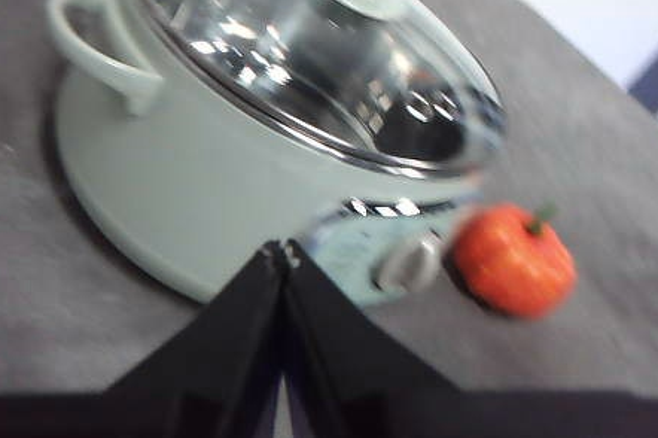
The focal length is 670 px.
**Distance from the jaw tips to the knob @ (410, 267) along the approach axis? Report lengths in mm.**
175 millimetres.

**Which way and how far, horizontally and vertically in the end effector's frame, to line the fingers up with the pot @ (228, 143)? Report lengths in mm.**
Left by 23 millimetres, down by 39 millimetres.

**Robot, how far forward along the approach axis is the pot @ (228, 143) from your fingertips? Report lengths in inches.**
6.3 inches.

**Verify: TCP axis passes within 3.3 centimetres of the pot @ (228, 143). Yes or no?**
No.

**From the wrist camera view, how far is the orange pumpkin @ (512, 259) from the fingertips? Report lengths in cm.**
37.2 centimetres.

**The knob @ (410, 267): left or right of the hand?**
Right.

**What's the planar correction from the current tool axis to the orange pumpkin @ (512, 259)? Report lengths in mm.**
Right by 159 millimetres, down by 176 millimetres.

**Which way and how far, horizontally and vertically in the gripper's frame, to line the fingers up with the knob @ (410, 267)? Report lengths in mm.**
Right by 65 millimetres, down by 112 millimetres.

